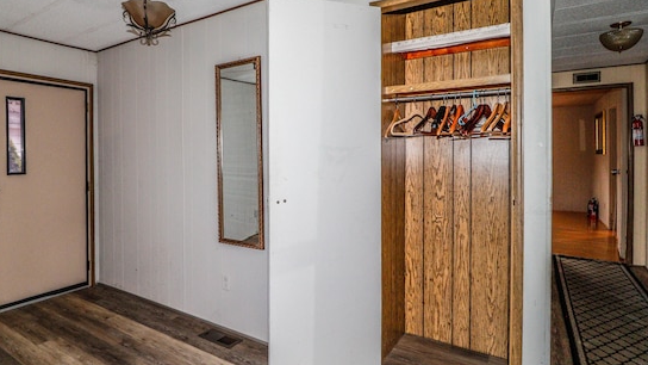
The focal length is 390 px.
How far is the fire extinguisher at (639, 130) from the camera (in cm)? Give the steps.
Edges: (637, 114), (638, 146)
True size ≈ 38.6 cm
Size in the image = sqrt((638 - 637)^2 + (146 - 114)^2) = 32 px
Depth = focal length * true size / size in the image = 390 * 38.6 / 32 = 470.4 cm
